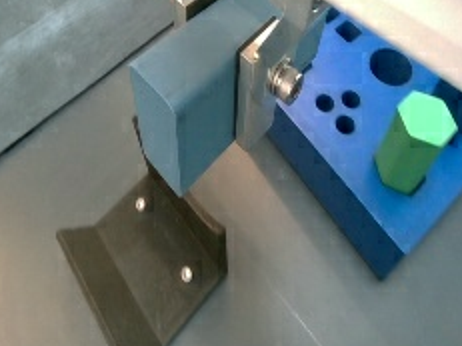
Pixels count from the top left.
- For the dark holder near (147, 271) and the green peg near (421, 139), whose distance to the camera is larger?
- The dark holder.
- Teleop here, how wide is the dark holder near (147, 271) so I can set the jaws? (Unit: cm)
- 11.4 centimetres.
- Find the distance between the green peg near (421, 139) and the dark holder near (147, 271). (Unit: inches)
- 9.5 inches.
